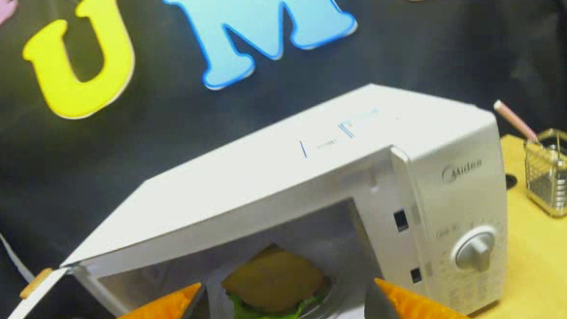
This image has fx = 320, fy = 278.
Seen from the camera, the white microwave seen at <326, 191> lies at a depth of 22.4 centimeters.
The estimated depth of the point at <75, 252> from the camera is 27.3 centimeters.
The distance from the point at <111, 161> to the white microwave seen at <326, 191> is 63.8 centimeters.
The camera's distance to the point at <111, 161> is greater than its distance to the point at <540, 147> by 30.8 centimeters.
